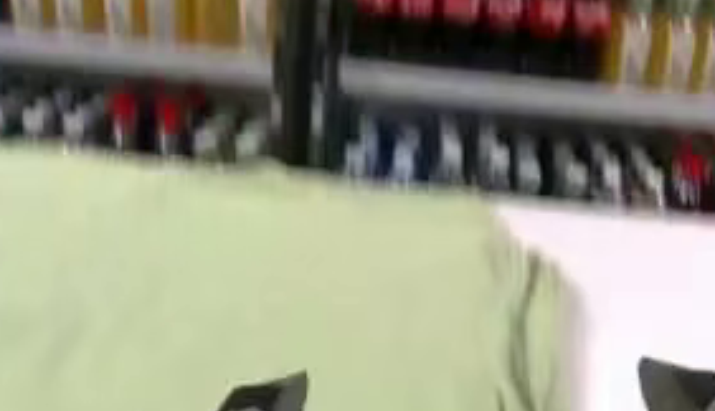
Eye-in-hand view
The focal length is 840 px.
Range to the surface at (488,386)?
I'd estimate 17.4 inches.

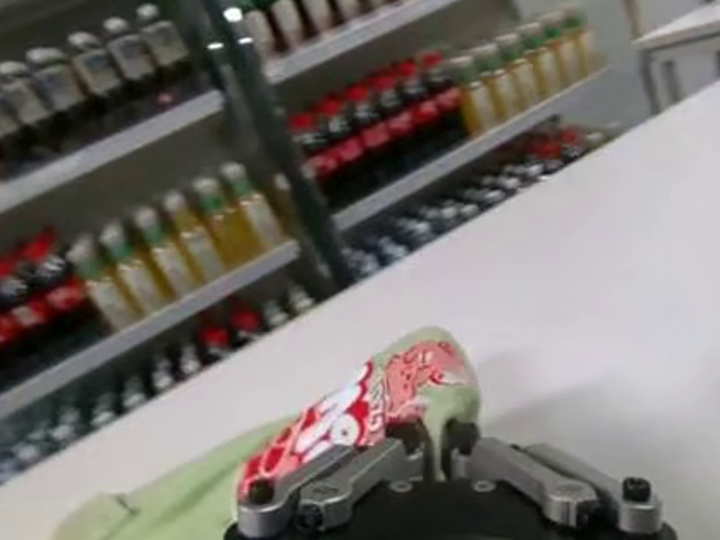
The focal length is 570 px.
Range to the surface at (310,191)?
I'd estimate 48.2 inches.

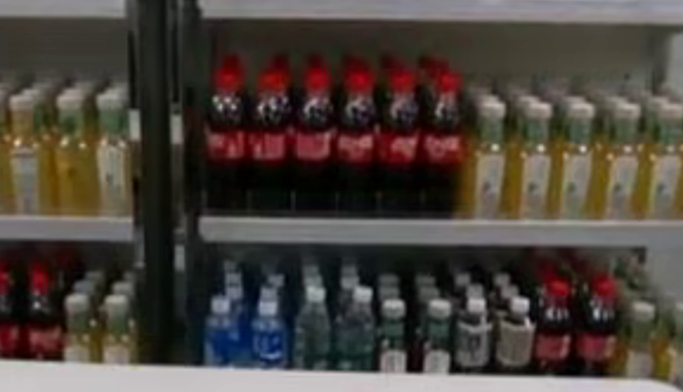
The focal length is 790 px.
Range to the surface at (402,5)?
I'd estimate 49.5 inches.

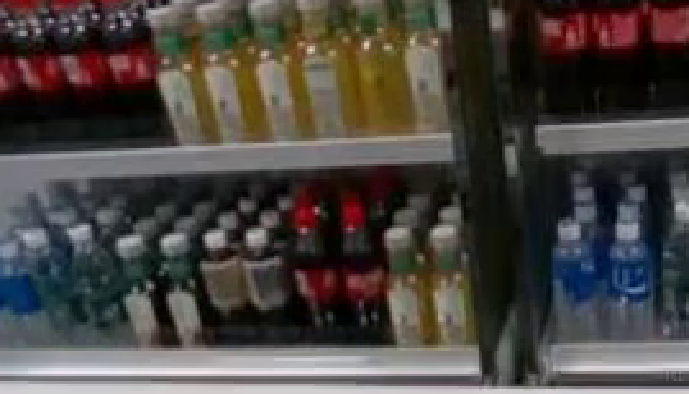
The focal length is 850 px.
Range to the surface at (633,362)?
I'd estimate 44.7 inches.

